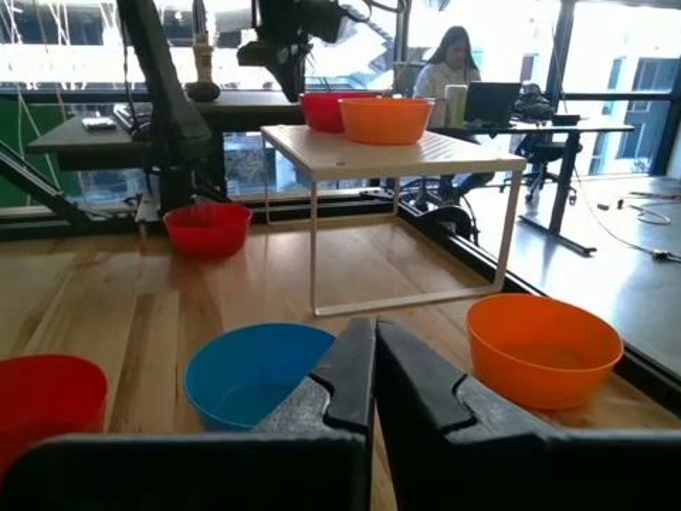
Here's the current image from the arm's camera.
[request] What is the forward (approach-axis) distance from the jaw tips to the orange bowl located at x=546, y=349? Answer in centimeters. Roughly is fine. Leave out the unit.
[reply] 27
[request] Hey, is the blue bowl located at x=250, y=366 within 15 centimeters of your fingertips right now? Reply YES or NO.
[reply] NO
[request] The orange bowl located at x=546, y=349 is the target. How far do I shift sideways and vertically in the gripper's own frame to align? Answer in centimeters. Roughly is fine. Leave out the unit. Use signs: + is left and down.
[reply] [-18, 17]
